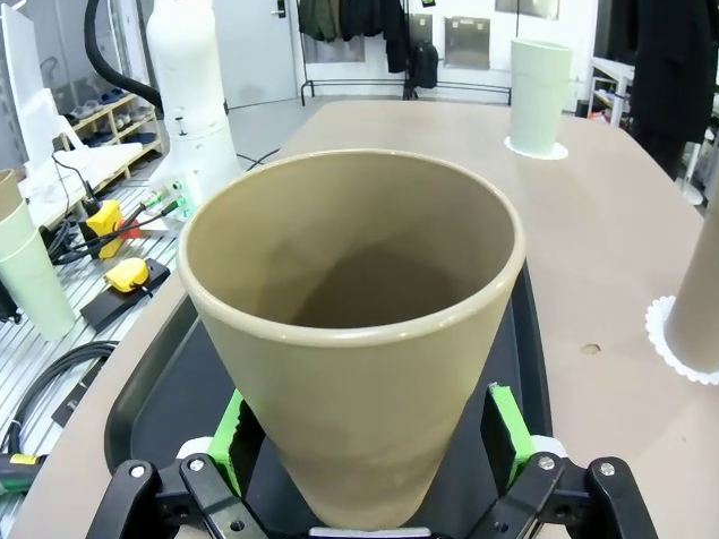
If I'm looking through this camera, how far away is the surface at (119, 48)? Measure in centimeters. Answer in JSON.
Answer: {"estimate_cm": 324.8}
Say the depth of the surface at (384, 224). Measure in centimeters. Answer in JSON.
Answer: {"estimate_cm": 13.0}
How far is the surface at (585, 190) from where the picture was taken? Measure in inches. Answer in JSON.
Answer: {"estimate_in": 17.3}
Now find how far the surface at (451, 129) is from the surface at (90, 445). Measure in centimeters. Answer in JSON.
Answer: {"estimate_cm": 61.0}
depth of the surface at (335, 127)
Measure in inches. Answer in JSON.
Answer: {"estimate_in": 24.9}
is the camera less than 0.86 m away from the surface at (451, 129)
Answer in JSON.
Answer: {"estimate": true}
